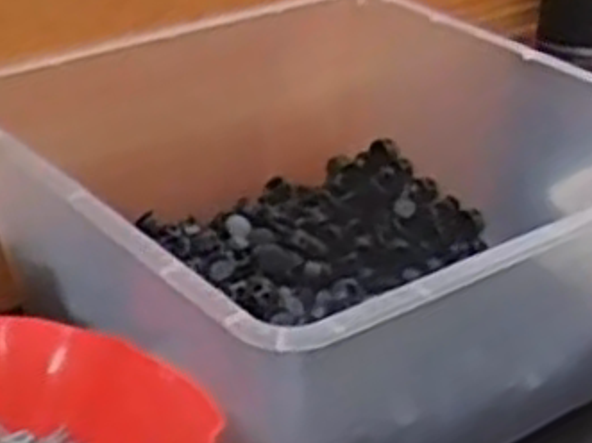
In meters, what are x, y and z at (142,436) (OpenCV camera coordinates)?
(-0.068, 0.095, 0.527)

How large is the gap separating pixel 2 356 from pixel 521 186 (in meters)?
0.316

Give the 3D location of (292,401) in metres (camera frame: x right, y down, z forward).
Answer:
(-0.001, 0.070, 0.467)

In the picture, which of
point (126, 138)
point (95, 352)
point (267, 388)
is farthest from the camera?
point (126, 138)

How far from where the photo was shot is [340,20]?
77.7 cm

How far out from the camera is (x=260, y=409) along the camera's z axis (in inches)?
18.93

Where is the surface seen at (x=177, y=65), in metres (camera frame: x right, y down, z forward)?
(-0.070, -0.093, 0.733)

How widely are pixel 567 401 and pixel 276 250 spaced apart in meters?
0.186

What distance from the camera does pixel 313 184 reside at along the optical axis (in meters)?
0.785

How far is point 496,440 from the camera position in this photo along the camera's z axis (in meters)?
0.591

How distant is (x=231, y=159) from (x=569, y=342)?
0.257 m

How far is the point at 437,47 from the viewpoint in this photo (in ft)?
2.412

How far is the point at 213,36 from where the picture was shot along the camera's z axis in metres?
0.746

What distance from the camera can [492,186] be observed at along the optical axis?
28.38 inches

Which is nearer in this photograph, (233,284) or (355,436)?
(355,436)

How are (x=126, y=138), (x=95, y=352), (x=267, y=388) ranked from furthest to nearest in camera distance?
(x=126, y=138) → (x=95, y=352) → (x=267, y=388)

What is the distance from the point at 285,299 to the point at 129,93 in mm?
153

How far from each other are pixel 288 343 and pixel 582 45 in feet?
1.680

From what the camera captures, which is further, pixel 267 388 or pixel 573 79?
pixel 573 79

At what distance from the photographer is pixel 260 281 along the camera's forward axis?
0.665 m

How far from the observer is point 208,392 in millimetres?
501

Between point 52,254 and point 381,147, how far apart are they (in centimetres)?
26.1

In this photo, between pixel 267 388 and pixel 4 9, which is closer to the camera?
pixel 267 388
